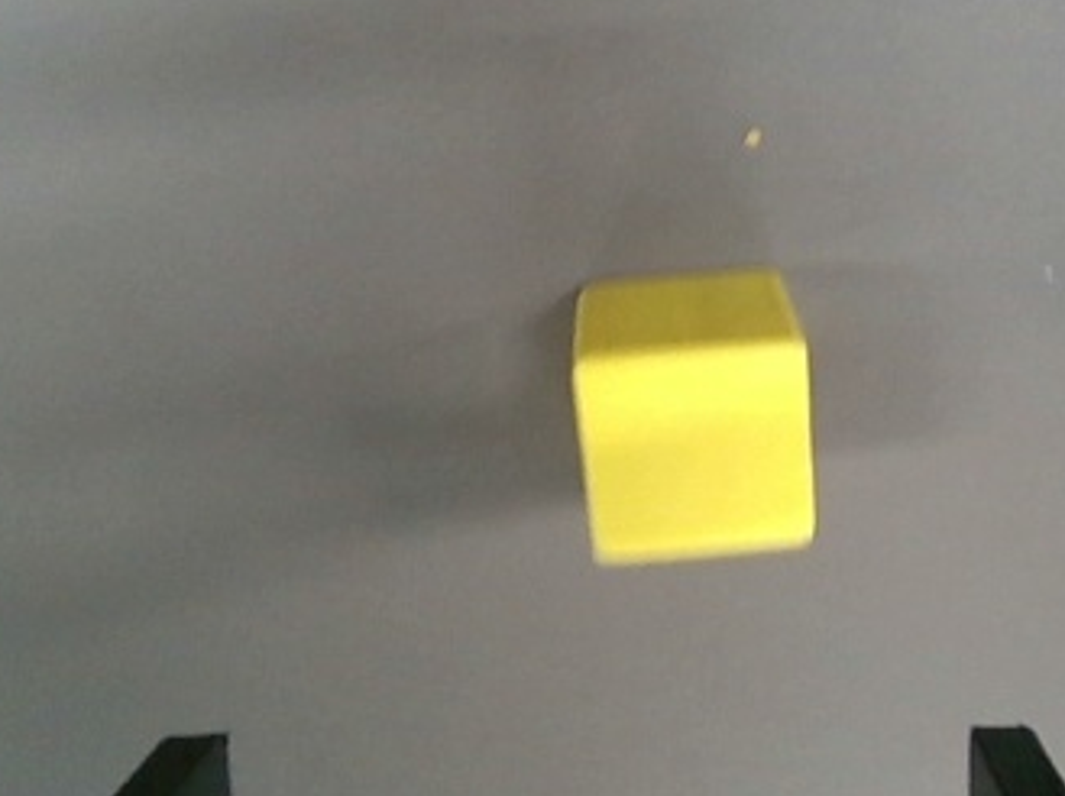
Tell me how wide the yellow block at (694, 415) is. approximately 5 centimetres
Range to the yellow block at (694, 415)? approximately 26 centimetres
